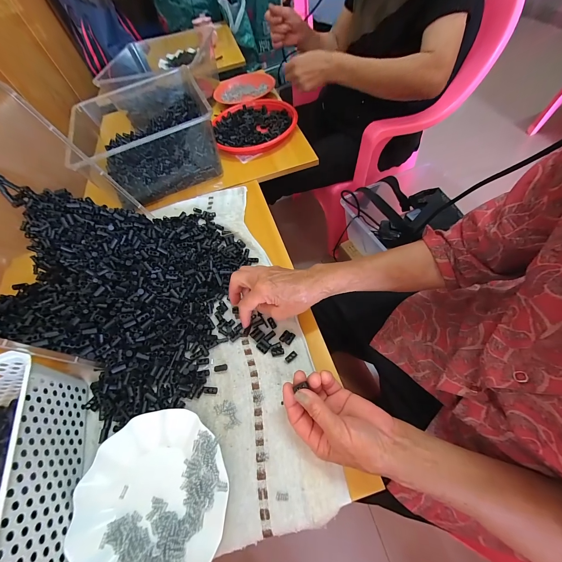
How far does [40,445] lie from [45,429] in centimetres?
1.8

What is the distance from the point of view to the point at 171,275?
43.4 cm

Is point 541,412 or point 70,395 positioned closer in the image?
point 541,412

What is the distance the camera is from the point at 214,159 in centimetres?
57.7

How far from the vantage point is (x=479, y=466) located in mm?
270

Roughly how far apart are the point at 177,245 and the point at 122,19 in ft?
3.231

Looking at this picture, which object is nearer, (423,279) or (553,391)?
(553,391)

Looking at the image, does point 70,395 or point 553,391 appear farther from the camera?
point 70,395

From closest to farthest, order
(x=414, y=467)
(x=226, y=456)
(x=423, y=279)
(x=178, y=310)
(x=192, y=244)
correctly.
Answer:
(x=414, y=467)
(x=226, y=456)
(x=423, y=279)
(x=178, y=310)
(x=192, y=244)

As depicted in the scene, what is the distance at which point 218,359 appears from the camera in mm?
391

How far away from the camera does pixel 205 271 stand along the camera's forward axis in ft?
1.467

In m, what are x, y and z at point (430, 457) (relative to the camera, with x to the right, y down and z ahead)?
(0.155, 0.183, 0.265)

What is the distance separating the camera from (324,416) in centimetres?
27.7

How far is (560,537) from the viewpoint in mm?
234

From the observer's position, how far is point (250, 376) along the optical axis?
0.374 m

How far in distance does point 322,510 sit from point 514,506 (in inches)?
7.47

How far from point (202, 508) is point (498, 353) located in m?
0.380

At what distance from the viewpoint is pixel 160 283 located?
427mm

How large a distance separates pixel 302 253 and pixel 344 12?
0.808 m

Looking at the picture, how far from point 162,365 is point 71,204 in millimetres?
318

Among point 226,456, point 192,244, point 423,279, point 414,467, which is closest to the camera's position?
point 414,467

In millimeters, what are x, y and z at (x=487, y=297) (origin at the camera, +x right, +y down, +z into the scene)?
(317, 25, 391)

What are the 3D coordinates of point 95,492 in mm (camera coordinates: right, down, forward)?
(-229, 261, 315)
